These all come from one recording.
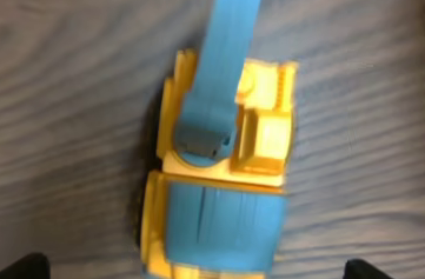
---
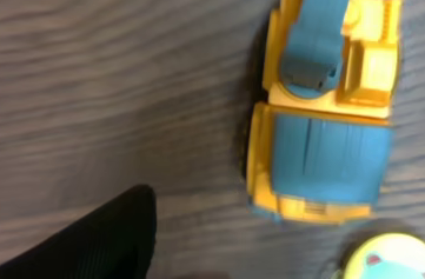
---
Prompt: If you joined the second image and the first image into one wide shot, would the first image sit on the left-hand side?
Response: No.

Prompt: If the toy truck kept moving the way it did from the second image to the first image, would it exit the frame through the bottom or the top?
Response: The bottom.

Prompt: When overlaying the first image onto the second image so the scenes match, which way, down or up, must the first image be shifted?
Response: Up.

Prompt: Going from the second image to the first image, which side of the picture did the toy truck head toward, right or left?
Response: Left.

